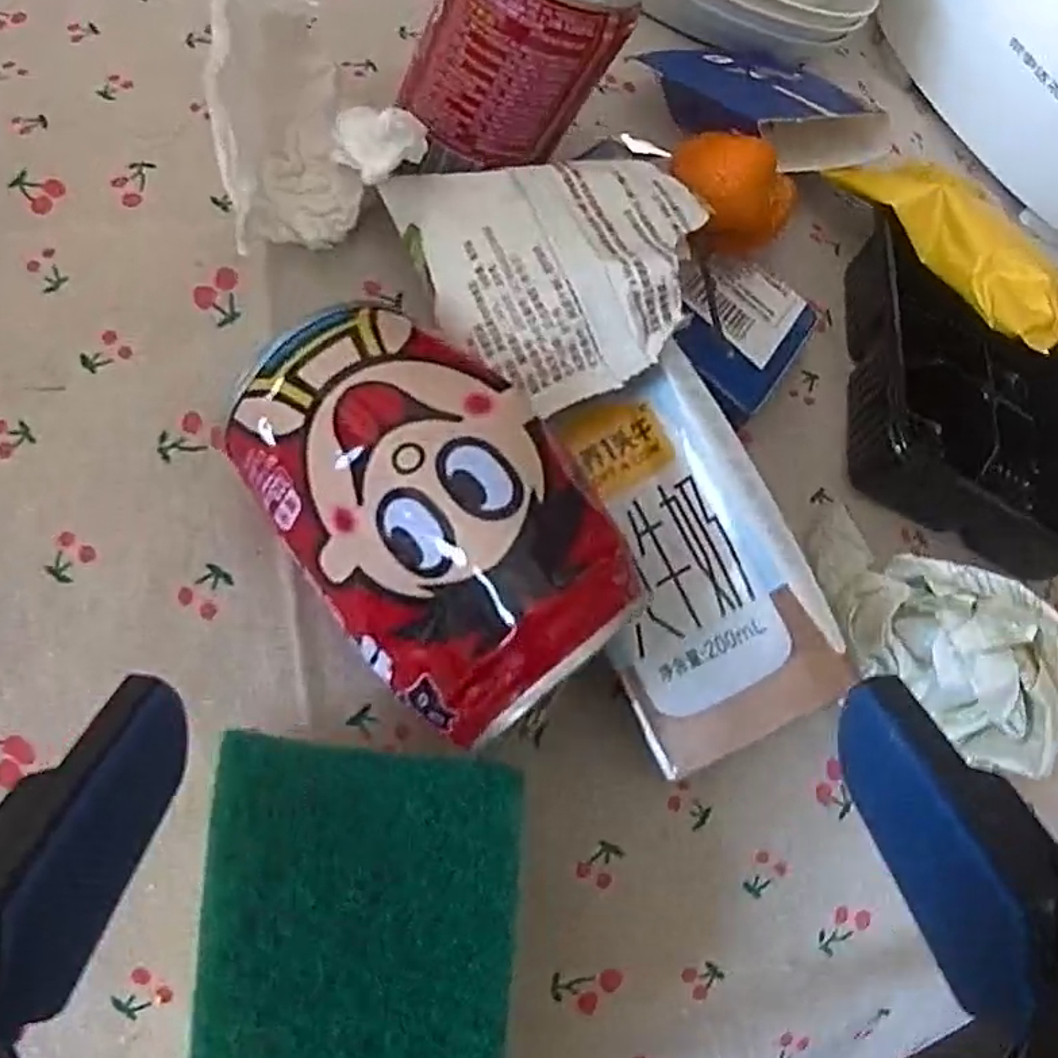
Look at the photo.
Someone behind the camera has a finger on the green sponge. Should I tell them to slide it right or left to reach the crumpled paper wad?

right

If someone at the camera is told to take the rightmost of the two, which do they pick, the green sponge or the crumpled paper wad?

the crumpled paper wad

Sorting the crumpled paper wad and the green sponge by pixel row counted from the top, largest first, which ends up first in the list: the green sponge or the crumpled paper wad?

the green sponge

